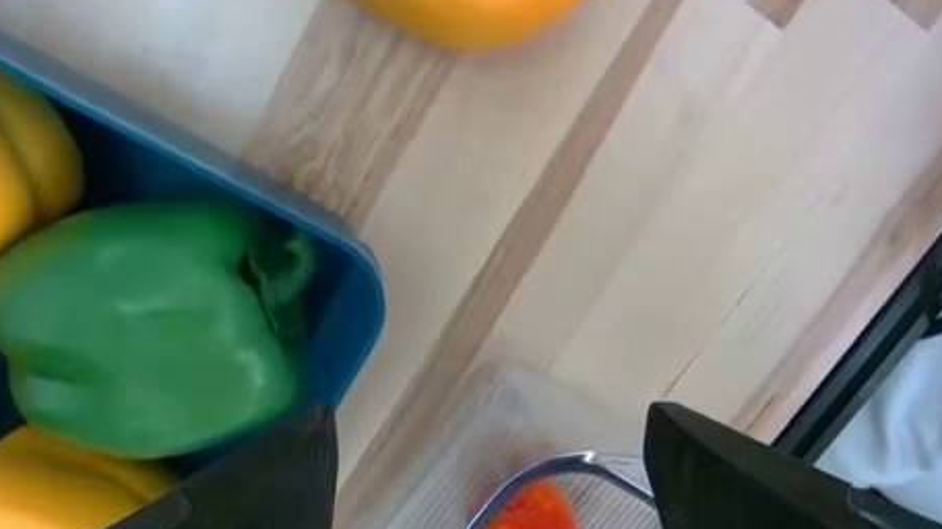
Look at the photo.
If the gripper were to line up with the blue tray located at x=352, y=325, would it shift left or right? left
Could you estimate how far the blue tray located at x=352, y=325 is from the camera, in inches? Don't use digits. seven inches
